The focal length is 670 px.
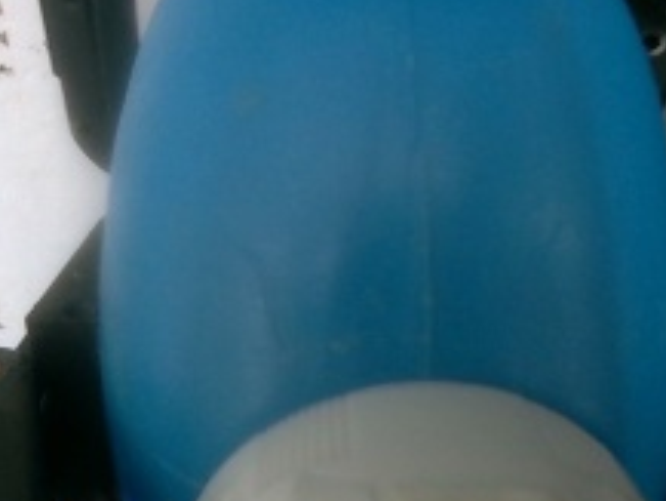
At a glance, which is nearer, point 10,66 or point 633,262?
point 633,262

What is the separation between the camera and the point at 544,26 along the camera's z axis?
0.071 meters

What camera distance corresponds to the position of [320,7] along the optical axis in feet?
0.226

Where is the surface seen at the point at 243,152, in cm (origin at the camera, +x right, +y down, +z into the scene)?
(-0.9, -1.0, 6.8)

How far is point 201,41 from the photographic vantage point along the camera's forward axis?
0.071m

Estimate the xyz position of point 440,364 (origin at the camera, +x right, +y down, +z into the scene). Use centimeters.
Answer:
(1.0, 1.1, 6.8)

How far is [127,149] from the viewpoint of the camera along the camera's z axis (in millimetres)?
75

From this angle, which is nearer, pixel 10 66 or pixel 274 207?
pixel 274 207

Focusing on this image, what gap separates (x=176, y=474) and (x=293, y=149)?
36 mm

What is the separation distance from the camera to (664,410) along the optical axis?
0.075 meters

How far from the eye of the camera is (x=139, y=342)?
0.071 metres

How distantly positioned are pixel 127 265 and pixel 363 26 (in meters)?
0.036

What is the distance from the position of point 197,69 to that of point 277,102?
0.010 m

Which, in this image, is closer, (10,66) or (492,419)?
(492,419)

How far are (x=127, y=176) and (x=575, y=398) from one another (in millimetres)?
53

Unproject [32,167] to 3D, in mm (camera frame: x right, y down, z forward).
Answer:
(-125, -34, 266)

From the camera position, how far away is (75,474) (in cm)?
8.2

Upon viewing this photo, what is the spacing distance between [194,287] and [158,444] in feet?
0.057

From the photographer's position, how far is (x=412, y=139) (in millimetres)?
67

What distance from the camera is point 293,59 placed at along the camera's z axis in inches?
2.69
